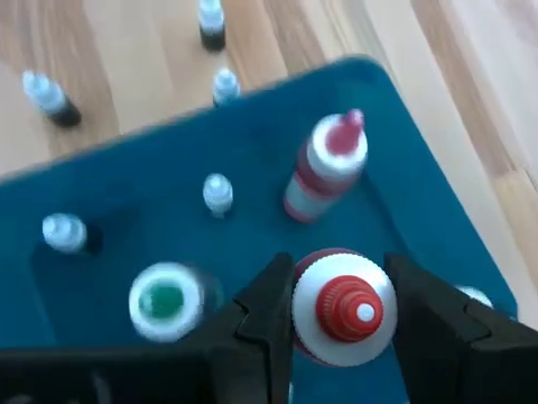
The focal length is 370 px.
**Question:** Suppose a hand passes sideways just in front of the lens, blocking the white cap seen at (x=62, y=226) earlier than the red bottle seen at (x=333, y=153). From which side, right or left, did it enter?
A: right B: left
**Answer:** B

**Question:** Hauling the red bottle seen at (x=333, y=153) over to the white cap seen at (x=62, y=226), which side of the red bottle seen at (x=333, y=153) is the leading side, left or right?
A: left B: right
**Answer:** A

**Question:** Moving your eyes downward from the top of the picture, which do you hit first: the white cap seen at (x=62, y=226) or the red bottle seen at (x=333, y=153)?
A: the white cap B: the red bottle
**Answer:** B

